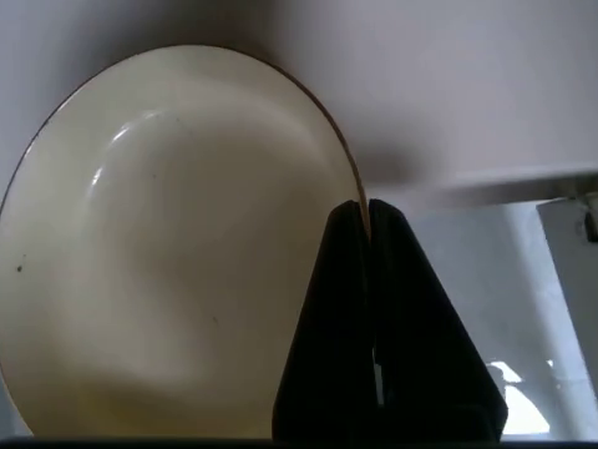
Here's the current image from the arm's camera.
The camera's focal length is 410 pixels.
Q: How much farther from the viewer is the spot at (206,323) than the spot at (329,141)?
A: 3.1 centimeters
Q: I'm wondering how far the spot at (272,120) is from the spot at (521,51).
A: 10.3 centimeters
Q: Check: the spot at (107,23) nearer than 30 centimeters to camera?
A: Yes
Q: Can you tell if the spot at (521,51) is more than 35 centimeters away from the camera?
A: No
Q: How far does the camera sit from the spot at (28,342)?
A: 16.4 centimeters
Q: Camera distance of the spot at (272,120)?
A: 16.0 centimeters
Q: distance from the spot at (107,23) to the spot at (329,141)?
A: 12.9 centimeters
